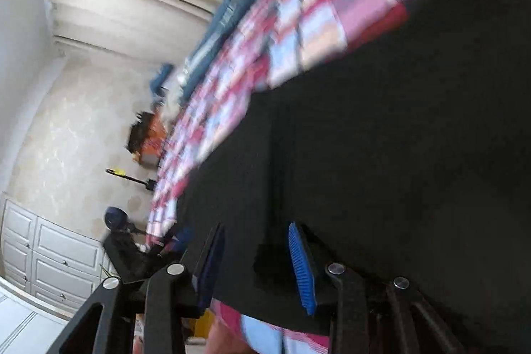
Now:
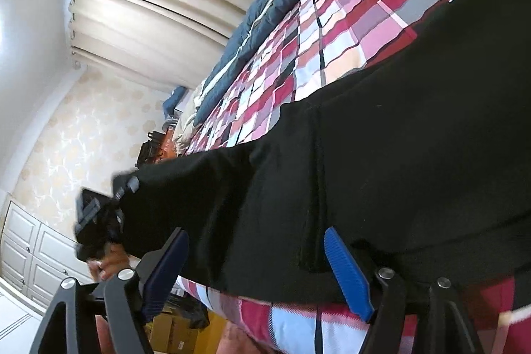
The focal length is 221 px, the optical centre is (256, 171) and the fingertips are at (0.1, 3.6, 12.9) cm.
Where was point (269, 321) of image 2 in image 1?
[242, 325]
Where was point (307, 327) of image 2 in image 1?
[272, 338]
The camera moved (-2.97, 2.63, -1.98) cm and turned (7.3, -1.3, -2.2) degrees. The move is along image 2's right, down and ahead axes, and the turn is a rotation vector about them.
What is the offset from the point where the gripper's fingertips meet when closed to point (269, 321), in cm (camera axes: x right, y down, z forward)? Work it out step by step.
Match in image 1: (242, 325)
Lens distortion: too large to triangulate
Estimated depth ≈ 18.4 cm
Right of the camera ≈ 1.3 cm
Down from the camera ≈ 15.1 cm
Offset = (right, down, depth) - fingertips = (1.3, 15.1, 18.4) - (0.1, 3.6, 12.9) = (1.2, 11.5, 5.5) cm
If I closed now, would that point be between the fingertips? no
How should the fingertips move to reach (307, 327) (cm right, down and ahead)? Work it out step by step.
Match in image 1: (272, 338)
Lens distortion: too large to triangulate
Estimated depth ≈ 14.3 cm
Right of the camera ≈ 4.1 cm
Down from the camera ≈ 12.6 cm
Offset = (right, down, depth) - fingertips = (4.1, 12.6, 14.3) - (0.1, 3.6, 12.9) = (4.0, 9.0, 1.4) cm
If I closed now, would that point be between the fingertips? no
